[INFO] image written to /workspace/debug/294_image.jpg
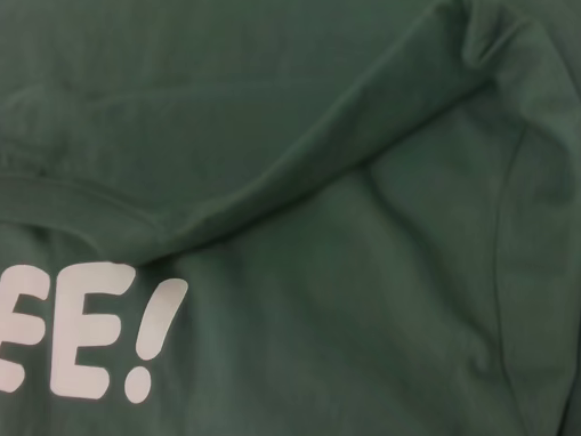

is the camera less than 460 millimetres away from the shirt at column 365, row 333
yes
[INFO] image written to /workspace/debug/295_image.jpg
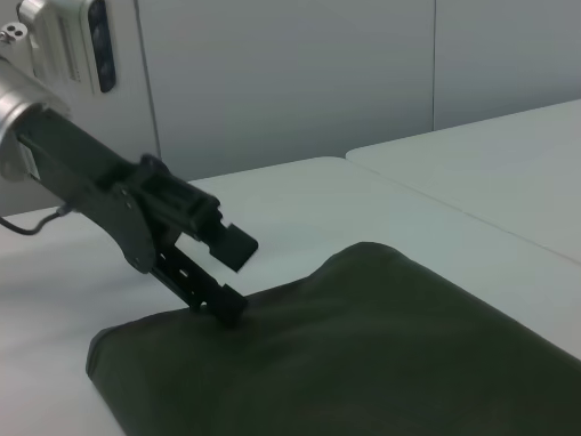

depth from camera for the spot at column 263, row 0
~888 millimetres
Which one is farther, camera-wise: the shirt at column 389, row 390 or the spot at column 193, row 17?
the spot at column 193, row 17
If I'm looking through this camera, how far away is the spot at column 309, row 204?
~715 millimetres
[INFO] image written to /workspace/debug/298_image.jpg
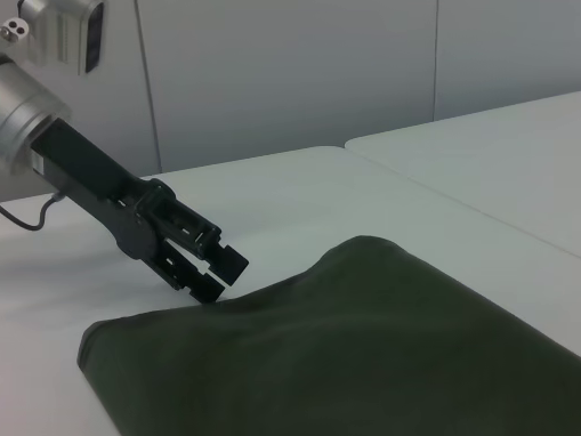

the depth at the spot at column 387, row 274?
~503 millimetres
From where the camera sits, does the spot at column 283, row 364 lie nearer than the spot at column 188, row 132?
yes
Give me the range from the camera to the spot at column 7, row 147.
~480 millimetres
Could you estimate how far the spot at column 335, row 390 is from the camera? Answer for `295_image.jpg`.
~389 millimetres
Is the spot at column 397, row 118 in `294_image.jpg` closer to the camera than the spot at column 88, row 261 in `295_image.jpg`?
yes
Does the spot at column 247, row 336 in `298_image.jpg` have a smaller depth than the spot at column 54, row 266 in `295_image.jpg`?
yes
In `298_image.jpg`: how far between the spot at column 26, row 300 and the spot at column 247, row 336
~194 millimetres
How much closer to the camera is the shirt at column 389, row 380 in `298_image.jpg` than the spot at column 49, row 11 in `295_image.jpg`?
145 millimetres
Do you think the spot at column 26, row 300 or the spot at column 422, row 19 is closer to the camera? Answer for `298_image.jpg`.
the spot at column 26, row 300
